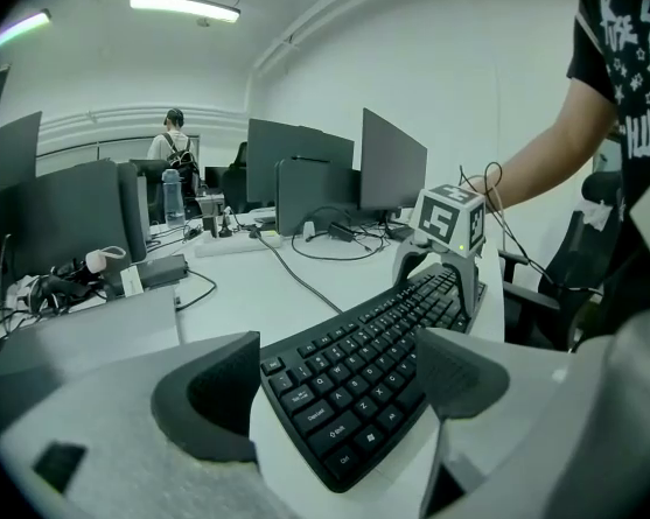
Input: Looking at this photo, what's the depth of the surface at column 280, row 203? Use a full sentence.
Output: The photo places the surface at column 280, row 203 at a depth of 508 millimeters.
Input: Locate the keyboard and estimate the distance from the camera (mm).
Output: column 370, row 360, 160 millimeters
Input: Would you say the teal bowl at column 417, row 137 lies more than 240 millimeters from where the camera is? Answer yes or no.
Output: No teal bowl in view, so I can't say.
